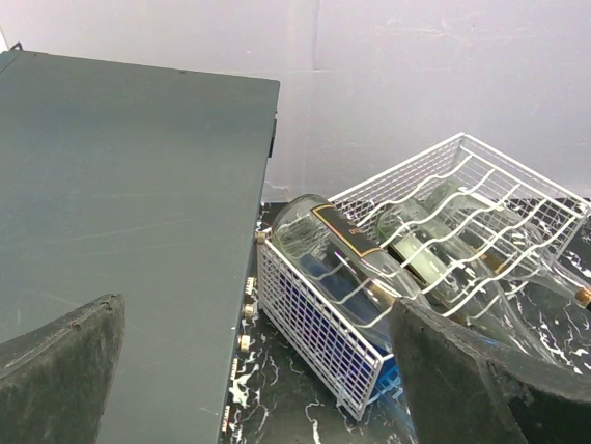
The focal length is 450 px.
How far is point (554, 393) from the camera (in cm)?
7.1
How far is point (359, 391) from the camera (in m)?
0.478
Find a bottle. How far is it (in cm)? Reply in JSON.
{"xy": [540, 270], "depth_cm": 63.2}
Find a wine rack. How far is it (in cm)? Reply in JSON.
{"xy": [498, 181], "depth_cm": 63.5}
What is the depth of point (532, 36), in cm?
60.0
